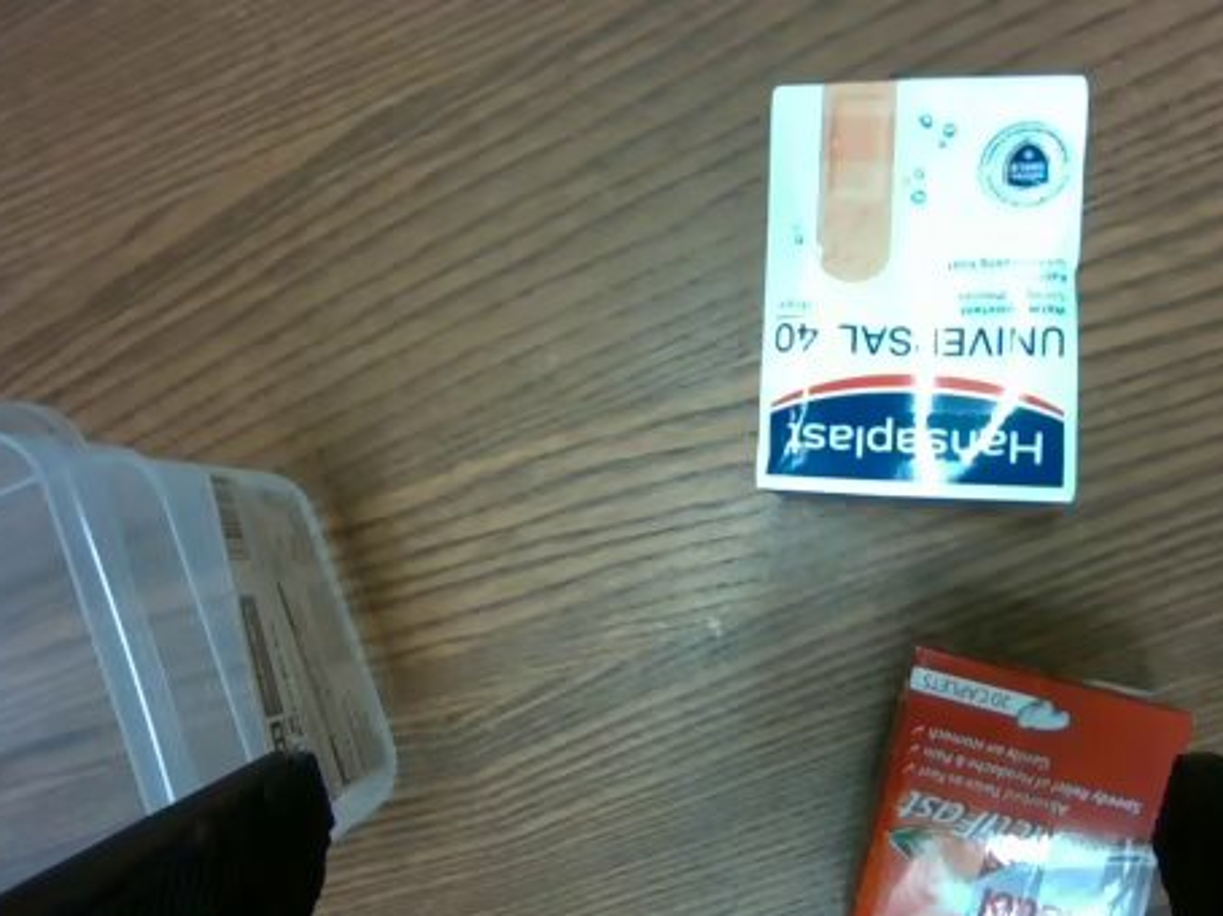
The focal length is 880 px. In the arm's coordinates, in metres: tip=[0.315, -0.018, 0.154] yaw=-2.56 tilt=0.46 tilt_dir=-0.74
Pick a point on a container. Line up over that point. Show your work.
Container: pixel (119, 645)
Where the gripper would land: (800, 611)
Error right in the image ~ -0.135 m
Error up in the image ~ 0.002 m
Image right, in the arm's axes = (cos(yaw), sin(yaw)) = (cos(-2.56), sin(-2.56)) = (-0.836, -0.549)
Image up, in the arm's axes = (-sin(yaw), cos(yaw)) = (0.549, -0.836)
Move = error right * image right + error up * image up = -0.135 * (-0.836, -0.549) + 0.002 * (0.549, -0.836) = (0.114, 0.072) m
Target = tip + move = (0.315, -0.018) + (0.114, 0.072) = (0.429, 0.054) m
Distance to move = sqrt(0.114**2 + 0.072**2) = 0.135 m
Lined up to begin with (within 0.02 m)? 0.135 >= 0.02, so no
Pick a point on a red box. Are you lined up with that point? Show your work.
Red box: pixel (1011, 866)
Where the gripper would land: (800, 611)
Error right in the image ~ 0.054 m
Error up in the image ~ -0.060 m
Image right, in the arm's axes = (cos(yaw), sin(yaw)) = (cos(-2.56), sin(-2.56)) = (-0.836, -0.549)
Image up, in the arm's axes = (-sin(yaw), cos(yaw)) = (0.549, -0.836)
Move = error right * image right + error up * image up = 0.054 * (-0.836, -0.549) + (-0.060) * (0.549, -0.836) = (-0.078, 0.021) m
Target = tip + move = (0.315, -0.018) + (-0.078, 0.021) = (0.237, 0.003) m
Distance to move = sqrt((-0.078)**2 + 0.021**2) = 0.081 m
Lined up (within 0.02 m)? 0.081 >= 0.02, so no
